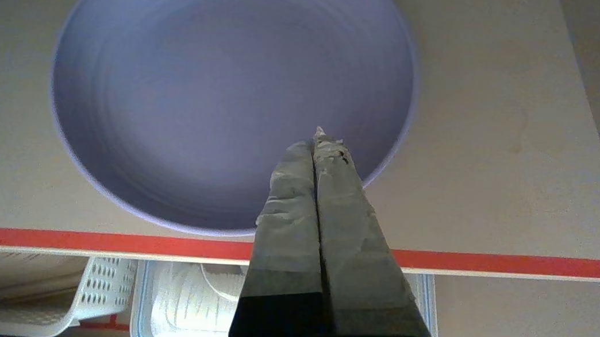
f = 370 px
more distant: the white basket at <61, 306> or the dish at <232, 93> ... The white basket.
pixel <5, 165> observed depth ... 0.199 metres.
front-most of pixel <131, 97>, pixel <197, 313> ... Pixel <131, 97>.
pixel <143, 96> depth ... 0.218 metres.
